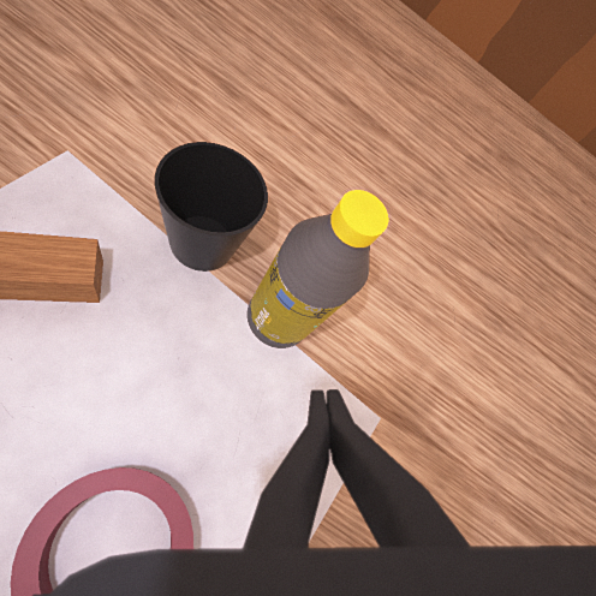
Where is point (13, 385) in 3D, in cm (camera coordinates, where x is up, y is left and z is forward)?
(-6.3, 20.6, 27.6)

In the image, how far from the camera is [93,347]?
30.3 cm

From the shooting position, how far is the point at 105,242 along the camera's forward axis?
33.9 cm

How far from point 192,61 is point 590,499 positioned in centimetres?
64.9

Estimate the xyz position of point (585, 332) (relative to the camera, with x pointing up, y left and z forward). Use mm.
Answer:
(-45, -369, 501)

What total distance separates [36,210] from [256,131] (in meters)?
0.24

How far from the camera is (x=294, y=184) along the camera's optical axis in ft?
1.43

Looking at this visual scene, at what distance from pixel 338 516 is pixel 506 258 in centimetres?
38.0

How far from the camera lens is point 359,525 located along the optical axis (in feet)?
1.04

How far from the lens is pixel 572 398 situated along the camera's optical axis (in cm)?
45.0

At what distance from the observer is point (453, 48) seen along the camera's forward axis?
0.66 metres

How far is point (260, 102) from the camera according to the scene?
1.536 feet

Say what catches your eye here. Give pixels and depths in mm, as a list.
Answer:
- cup (208, 202): 362 mm
- bottle (316, 270): 240 mm
- block (28, 267): 276 mm

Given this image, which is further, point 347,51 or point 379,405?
point 347,51

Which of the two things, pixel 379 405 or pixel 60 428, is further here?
pixel 379 405

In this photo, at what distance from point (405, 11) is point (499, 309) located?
20.54 inches

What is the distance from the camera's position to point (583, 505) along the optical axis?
39.7 centimetres
